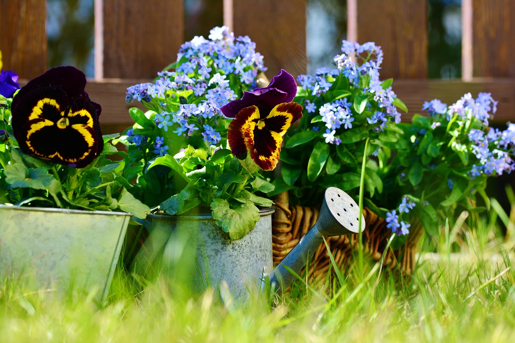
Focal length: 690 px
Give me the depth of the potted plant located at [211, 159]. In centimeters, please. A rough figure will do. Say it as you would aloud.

Fifty-two centimetres

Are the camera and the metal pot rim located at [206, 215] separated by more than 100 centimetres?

No

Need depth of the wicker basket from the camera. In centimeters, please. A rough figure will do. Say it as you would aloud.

Sixty-one centimetres

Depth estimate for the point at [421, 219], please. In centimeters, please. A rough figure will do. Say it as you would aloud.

Sixty-three centimetres

